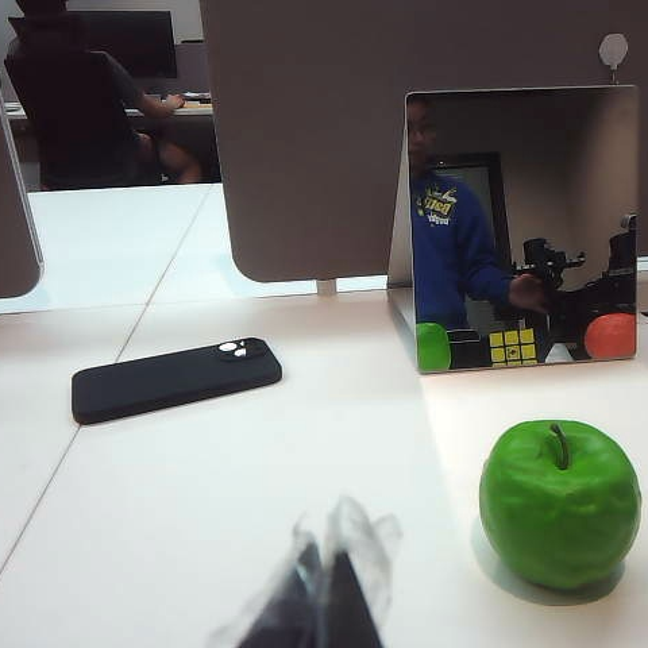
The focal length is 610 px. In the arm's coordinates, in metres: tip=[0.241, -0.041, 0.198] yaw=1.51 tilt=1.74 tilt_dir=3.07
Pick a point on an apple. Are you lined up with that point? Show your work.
Apple: at (559, 504)
Spot straight below the gripper: below the image
Error right in the image ≈ 0.083 m
Error up in the image ≈ 0.162 m
Image right, in the arm's axes = (cos(yaw), sin(yaw)) = (cos(1.51), sin(1.51)) = (0.061, 0.998)
Image up, in the arm's axes = (-sin(yaw), cos(yaw)) = (-0.998, 0.061)
Move = error right * image right + error up * image up = 0.083 * (0.061, 0.998) + 0.162 * (-0.998, 0.061) = (-0.157, 0.093) m
Goal = tip + move = (0.241, -0.041) + (-0.157, 0.093) = (0.084, 0.052) m
Distance to move = sqrt((-0.157)^2 + 0.093^2) = 0.182 m
Lined up (within 0.02 m)? 0.182 >= 0.02, so no
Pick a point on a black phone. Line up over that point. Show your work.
Black phone: at (176, 380)
Spot straight below the gripper: below the image
Error right in the image ≈ -0.172 m
Error up in the image ≈ 0.384 m
Image right, in the arm's axes = (cos(yaw), sin(yaw)) = (cos(1.51), sin(1.51)) = (0.061, 0.998)
Image up, in the arm's axes = (-sin(yaw), cos(yaw)) = (-0.998, 0.061)
Move = error right * image right + error up * image up = -0.172 * (0.061, 0.998) + 0.384 * (-0.998, 0.061) = (-0.394, -0.148) m
Goal = tip + move = (0.241, -0.041) + (-0.394, -0.148) = (-0.153, -0.189) m
Distance to move = sqrt((-0.394)^2 + (-0.148)^2) = 0.421 m
Lined up already (within 0.02 m)? 0.421 >= 0.02, so no
